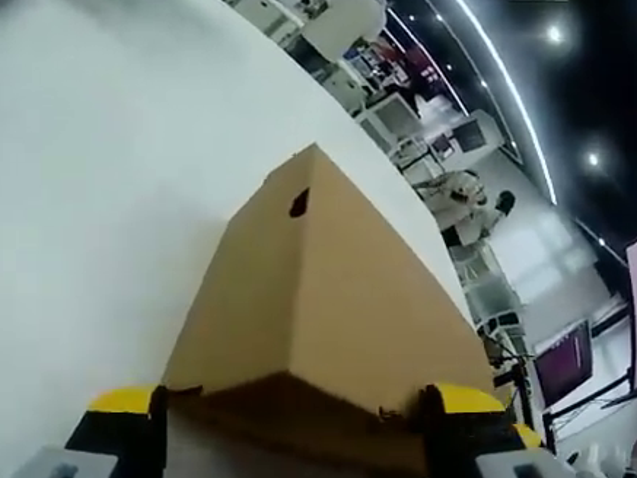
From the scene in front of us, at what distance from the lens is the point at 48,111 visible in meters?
0.14

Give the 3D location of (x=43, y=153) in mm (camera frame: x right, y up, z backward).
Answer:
(-163, 55, -124)

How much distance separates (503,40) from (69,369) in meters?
4.54

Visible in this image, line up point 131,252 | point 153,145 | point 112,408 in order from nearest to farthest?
point 112,408
point 131,252
point 153,145

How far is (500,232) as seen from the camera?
5.09 metres

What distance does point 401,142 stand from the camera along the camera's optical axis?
2628 mm

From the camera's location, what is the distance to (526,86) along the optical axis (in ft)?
10.54

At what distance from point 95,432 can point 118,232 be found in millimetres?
119

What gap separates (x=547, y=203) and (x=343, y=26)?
5.02m

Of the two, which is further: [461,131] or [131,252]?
[461,131]

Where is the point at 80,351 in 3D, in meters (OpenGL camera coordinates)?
(-0.106, -0.050, -0.101)

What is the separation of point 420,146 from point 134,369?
423.1cm

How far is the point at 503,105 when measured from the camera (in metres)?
4.52

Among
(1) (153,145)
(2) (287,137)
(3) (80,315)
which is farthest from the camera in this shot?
(2) (287,137)

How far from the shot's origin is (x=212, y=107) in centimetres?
30.6

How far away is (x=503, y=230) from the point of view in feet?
16.62

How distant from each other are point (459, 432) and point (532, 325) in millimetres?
5054

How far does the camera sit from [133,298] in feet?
0.45

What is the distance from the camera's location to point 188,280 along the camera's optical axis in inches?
6.80

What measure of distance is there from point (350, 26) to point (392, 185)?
2019mm

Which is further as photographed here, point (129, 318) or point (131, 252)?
point (131, 252)

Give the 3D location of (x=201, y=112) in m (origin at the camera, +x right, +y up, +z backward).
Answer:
(-0.117, 0.132, -0.283)

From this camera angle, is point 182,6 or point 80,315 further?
point 182,6
